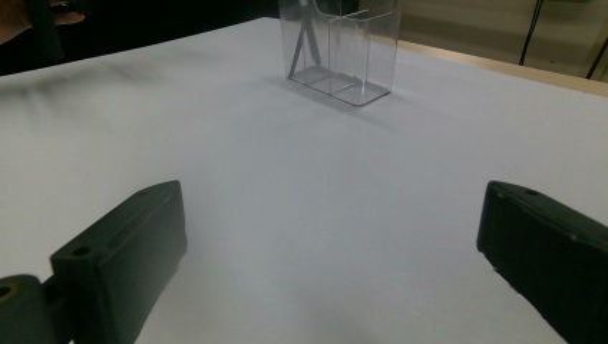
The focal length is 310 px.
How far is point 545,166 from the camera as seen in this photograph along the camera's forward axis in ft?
0.756

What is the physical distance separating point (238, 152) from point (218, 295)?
0.137 metres

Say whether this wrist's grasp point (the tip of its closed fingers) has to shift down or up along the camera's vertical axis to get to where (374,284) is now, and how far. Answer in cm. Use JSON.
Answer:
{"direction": "down", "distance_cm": 5.4}

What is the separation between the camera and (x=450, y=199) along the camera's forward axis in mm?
210

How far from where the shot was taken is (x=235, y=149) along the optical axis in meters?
0.277

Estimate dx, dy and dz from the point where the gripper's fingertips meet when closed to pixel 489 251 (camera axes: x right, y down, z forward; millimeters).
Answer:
(39, 14, -33)

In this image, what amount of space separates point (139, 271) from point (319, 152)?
208mm

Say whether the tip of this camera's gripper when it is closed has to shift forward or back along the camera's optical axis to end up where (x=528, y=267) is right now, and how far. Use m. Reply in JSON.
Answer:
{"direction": "back", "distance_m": 0.045}

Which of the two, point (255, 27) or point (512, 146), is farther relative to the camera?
point (255, 27)

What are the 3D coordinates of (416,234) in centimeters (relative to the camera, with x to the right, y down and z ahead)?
(6.9, 3.8, 19.0)

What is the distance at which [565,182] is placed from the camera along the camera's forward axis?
215 mm

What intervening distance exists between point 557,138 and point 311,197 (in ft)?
0.701

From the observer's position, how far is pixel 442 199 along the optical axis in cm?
21.0

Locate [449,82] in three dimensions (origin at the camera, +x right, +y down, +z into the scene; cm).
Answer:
(16.9, -10.3, 35.9)

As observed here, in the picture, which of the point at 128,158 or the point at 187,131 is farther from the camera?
the point at 187,131

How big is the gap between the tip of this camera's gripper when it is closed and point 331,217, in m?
0.097

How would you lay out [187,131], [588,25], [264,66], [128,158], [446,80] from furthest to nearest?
[588,25] → [264,66] → [446,80] → [187,131] → [128,158]

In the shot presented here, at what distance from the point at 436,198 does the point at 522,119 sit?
14.8 cm

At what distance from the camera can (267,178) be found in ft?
0.796

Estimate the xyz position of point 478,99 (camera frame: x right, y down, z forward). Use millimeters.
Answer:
(181, -75, 322)

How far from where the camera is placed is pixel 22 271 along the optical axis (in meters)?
0.186

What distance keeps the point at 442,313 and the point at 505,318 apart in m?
0.028

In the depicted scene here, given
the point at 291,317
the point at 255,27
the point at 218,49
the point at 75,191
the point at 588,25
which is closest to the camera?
the point at 291,317

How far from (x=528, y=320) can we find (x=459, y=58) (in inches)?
17.08

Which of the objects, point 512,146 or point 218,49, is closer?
point 512,146

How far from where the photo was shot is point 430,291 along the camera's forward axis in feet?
0.524

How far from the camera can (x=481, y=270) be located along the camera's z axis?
167mm
